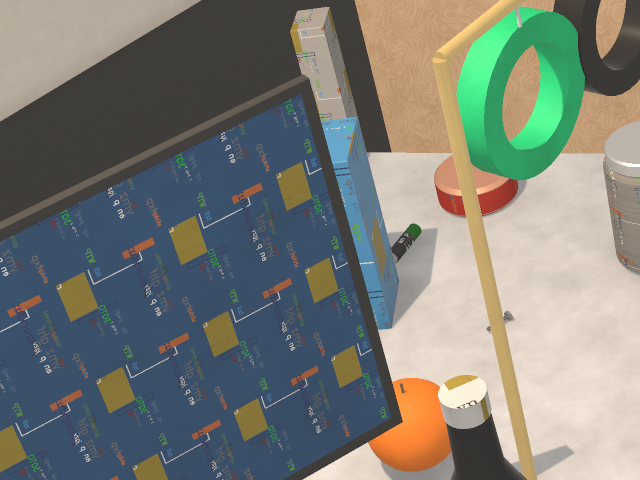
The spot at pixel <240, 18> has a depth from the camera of 14 ft.
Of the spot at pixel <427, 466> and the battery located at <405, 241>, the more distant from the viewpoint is the battery located at <405, 241>.
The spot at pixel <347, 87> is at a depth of 6 ft.
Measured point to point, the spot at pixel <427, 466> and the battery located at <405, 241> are 1 ft apart.
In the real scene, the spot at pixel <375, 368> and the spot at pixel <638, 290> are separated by 1 ft, point to point.
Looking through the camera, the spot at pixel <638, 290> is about 5 ft away.
